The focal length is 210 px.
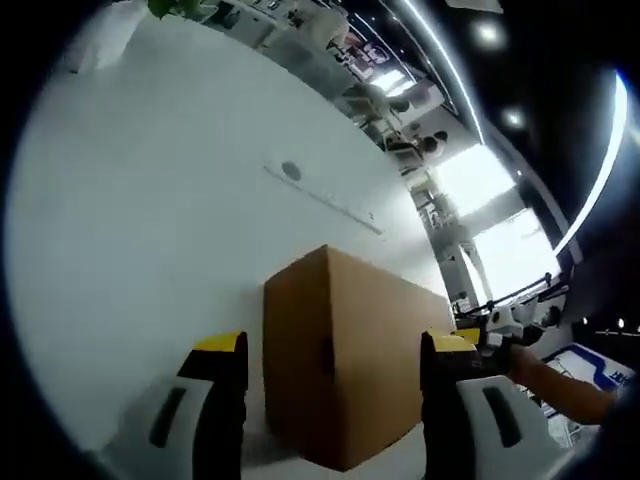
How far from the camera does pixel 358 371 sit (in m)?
0.134

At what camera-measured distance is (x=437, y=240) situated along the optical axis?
225.7cm

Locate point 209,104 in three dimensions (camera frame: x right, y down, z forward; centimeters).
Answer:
(-21.0, -24.0, 25.9)

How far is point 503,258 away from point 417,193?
2.217m

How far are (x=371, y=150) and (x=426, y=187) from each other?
3716 mm

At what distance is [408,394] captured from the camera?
0.161 m

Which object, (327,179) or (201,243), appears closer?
(201,243)

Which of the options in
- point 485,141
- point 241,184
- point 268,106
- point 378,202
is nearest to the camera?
point 241,184

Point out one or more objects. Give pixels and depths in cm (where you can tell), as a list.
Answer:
- forearm (560, 385)
- round grommet (291, 171): 34.8 cm
- white desk (140, 230)

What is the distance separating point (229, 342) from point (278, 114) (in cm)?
47.6

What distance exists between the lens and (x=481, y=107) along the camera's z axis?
118.13 inches

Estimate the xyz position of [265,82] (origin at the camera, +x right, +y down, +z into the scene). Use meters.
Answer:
(-0.184, -0.452, 0.443)

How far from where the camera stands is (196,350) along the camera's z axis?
0.075 metres

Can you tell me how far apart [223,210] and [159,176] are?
0.091 m

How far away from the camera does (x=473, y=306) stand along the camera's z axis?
1610 millimetres

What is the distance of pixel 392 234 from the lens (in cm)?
56.4

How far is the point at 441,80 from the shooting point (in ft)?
11.143

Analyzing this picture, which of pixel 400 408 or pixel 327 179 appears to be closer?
pixel 400 408
